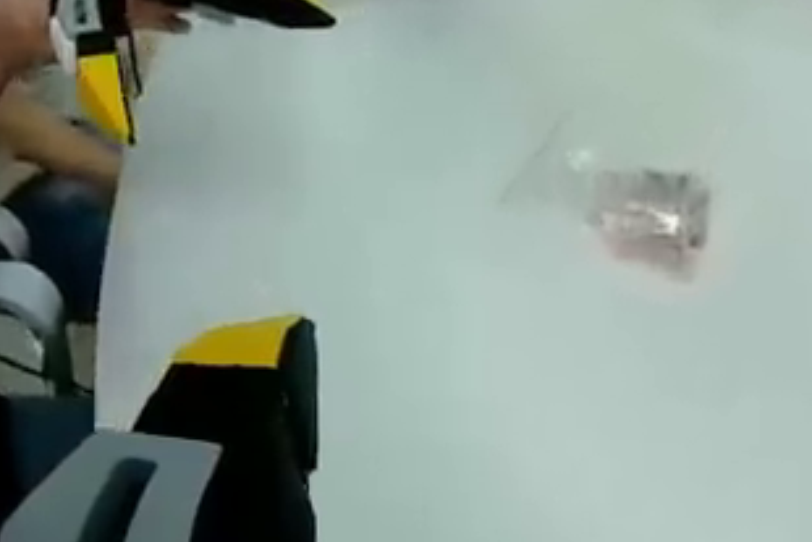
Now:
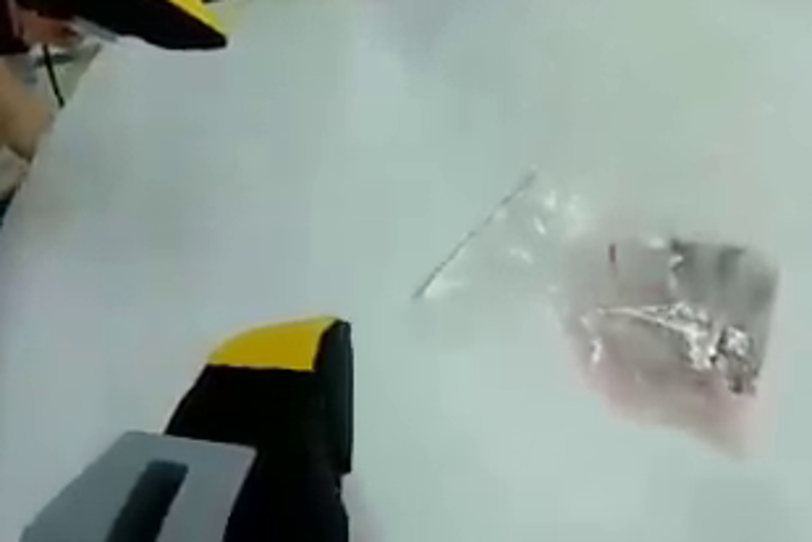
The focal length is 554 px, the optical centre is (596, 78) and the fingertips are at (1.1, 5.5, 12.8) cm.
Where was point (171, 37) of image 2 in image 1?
[294, 19]
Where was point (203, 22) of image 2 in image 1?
[320, 8]
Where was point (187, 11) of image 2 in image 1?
[308, 1]
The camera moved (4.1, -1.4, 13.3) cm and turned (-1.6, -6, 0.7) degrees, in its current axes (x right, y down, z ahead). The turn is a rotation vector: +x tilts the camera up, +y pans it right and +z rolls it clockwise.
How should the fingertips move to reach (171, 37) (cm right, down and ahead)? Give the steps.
In image 1: (294, 19)
Lens distortion: too large to triangulate
Estimated depth: about 22.4 cm
Right of the camera: about -22.1 cm
Down from the camera: about -2.1 cm
Offset = (right, down, depth) - fingertips = (-22.1, -2.1, 22.4) - (1.1, 5.5, 12.8) = (-23.2, -7.6, 9.6) cm
Would the fingertips close on that exact spot? no
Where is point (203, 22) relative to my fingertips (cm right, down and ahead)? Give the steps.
In image 1: (320, 8)
Lens distortion: too large to triangulate
Estimated depth: about 23.1 cm
Right of the camera: about -20.3 cm
Down from the camera: about -2.9 cm
Offset = (right, down, depth) - fingertips = (-20.3, -2.9, 23.1) - (1.1, 5.5, 12.8) = (-21.4, -8.4, 10.3) cm
Would the fingertips close on that exact spot? no
